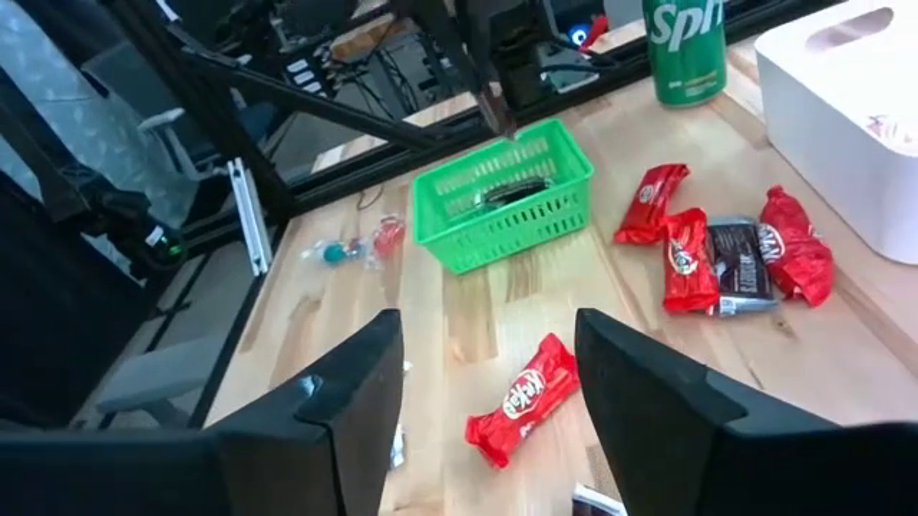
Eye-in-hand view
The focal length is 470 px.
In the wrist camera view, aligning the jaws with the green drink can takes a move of 20.0cm to the right and 7.9cm up.
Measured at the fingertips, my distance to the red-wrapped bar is 18.3cm.
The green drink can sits 41.8cm from the camera.
